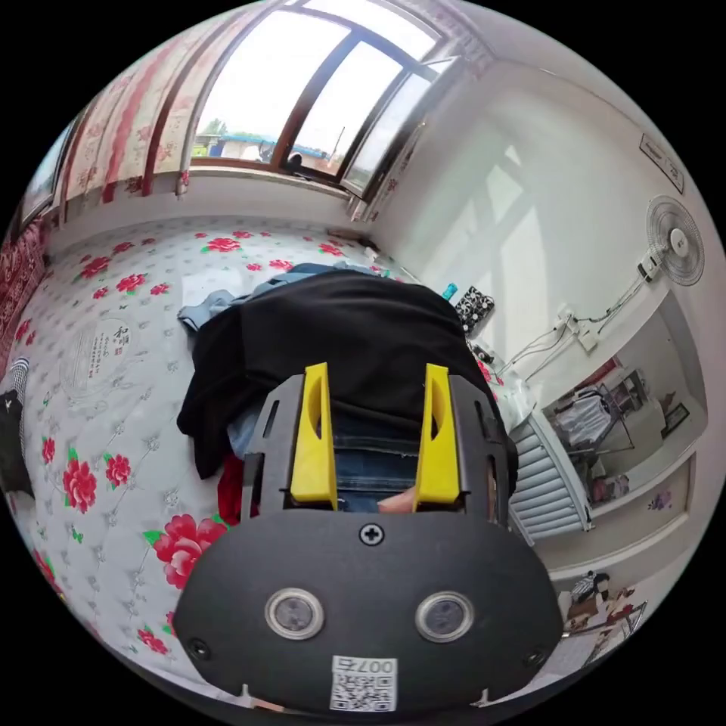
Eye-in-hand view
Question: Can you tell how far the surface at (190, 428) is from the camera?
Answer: 366 millimetres.

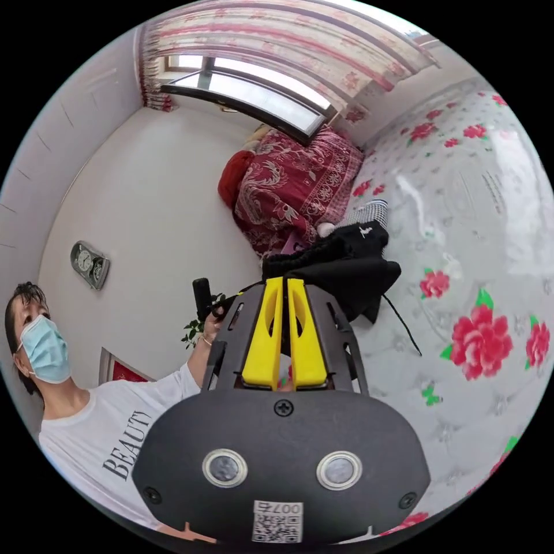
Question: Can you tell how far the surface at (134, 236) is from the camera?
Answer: 839 millimetres.

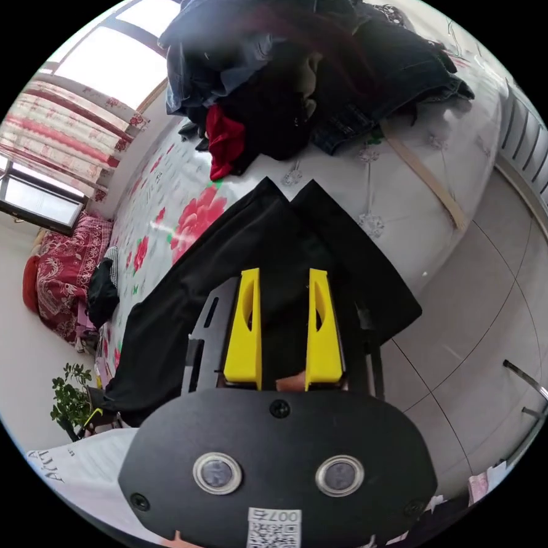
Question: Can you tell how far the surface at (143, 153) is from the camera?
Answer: 1085 millimetres.

